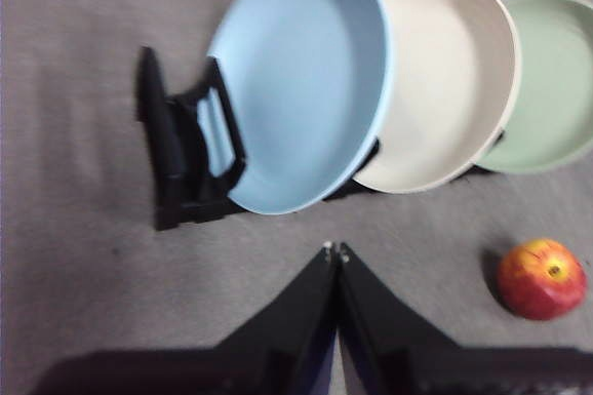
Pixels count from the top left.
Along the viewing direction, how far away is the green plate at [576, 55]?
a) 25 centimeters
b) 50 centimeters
b
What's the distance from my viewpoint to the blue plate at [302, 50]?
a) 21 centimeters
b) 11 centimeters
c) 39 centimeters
c
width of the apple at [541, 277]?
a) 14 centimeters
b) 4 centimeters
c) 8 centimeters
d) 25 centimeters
c
